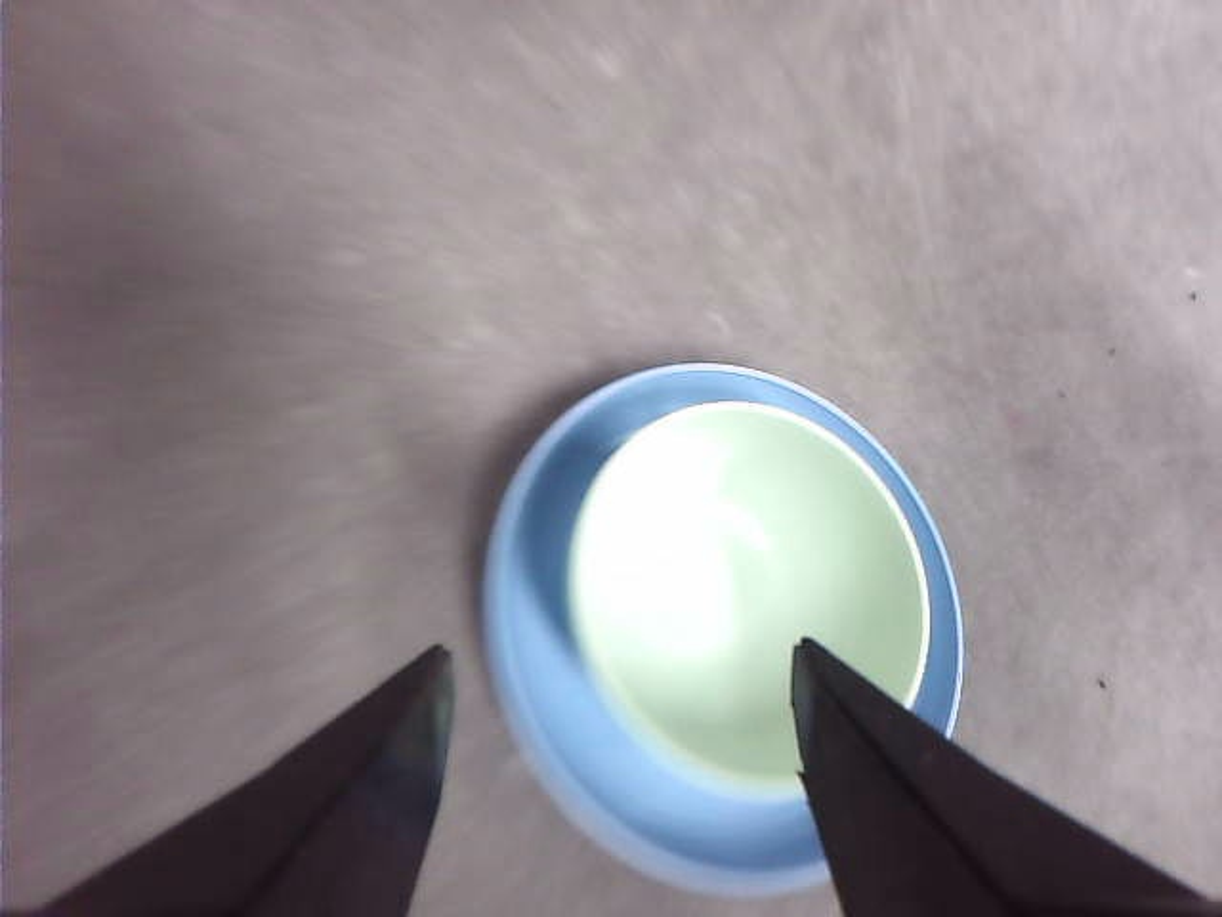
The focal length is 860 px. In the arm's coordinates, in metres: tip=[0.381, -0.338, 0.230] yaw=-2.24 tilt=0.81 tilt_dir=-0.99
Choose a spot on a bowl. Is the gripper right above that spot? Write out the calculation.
Bowl: pixel (749, 587)
Spot straight below the gripper: (443, 766)
Error right in the image: about 0.120 m
Error up in the image: about 0.072 m
Image right, in the arm's axes = (cos(yaw), sin(yaw)) = (cos(-2.24), sin(-2.24)) = (-0.620, -0.784)
Image up, in the arm's axes = (-sin(yaw), cos(yaw)) = (0.784, -0.620)
Move = error right * image right + error up * image up = 0.120 * (-0.620, -0.784) + 0.072 * (0.784, -0.620) = (-0.018, -0.139) m
New position = tip + move = (0.381, -0.338) + (-0.018, -0.139) = (0.363, -0.477) m
Length of the move = sqrt((-0.018)^2 + (-0.139)^2) = 0.140 m
Lined up (within 0.02 m)? 0.140 >= 0.02, so no
